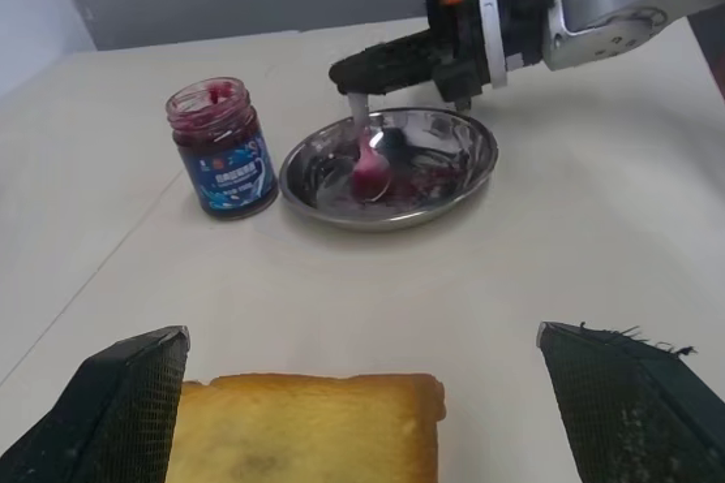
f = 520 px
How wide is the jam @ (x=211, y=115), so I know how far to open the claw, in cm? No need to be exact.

5 cm

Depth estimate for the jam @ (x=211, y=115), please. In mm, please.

306 mm

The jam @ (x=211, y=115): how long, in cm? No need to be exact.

9 cm

